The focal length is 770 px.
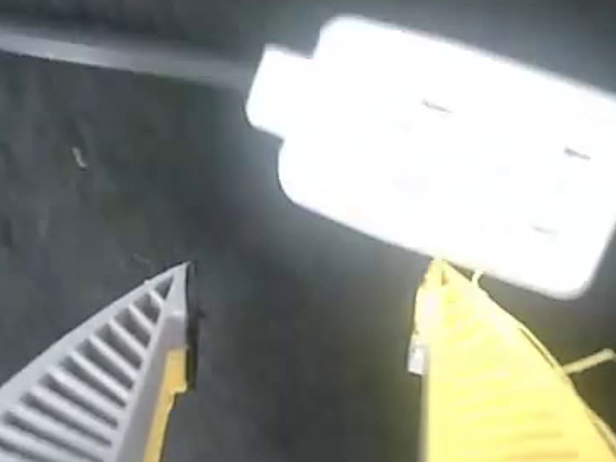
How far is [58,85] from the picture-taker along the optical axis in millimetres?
126

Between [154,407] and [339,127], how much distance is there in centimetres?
5.1

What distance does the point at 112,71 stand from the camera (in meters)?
0.126

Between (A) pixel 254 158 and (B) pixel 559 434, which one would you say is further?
(A) pixel 254 158

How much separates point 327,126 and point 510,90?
29mm

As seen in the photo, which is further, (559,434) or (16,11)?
(16,11)

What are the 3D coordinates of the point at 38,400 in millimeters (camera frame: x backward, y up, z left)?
(-94, -21, 33)

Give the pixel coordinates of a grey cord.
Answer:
(5, 34)

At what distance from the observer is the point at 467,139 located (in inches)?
4.84

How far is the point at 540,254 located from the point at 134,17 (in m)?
0.077

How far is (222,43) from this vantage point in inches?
4.96

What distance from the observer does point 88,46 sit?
0.125 meters

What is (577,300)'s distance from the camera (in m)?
0.142

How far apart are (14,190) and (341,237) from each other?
57mm

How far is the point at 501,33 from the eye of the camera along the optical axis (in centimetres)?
12.9

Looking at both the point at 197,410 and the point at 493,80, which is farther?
the point at 197,410

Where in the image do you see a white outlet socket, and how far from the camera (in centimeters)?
(452, 149), 12.3 centimeters

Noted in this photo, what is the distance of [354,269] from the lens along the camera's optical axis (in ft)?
0.451

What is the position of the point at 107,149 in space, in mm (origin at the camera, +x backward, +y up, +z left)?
(-129, 14, 34)
